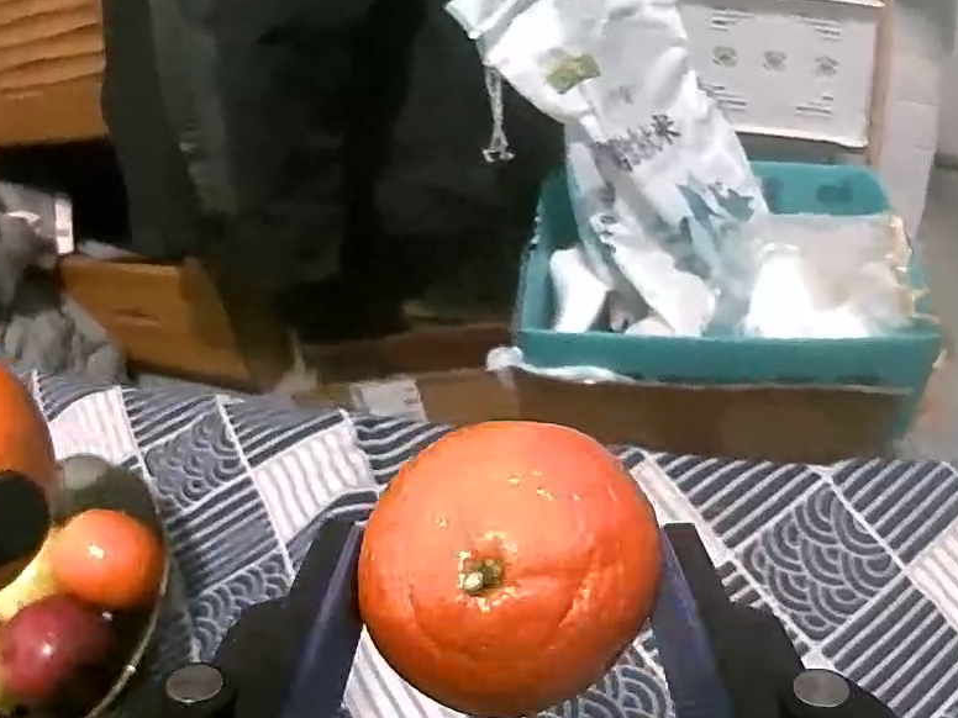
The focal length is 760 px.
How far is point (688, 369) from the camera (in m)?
0.588
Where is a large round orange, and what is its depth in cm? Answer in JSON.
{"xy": [512, 547], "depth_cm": 9.5}
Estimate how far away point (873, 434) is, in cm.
61.1
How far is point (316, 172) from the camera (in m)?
0.688
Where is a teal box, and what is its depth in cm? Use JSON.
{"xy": [896, 363], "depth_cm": 55.6}
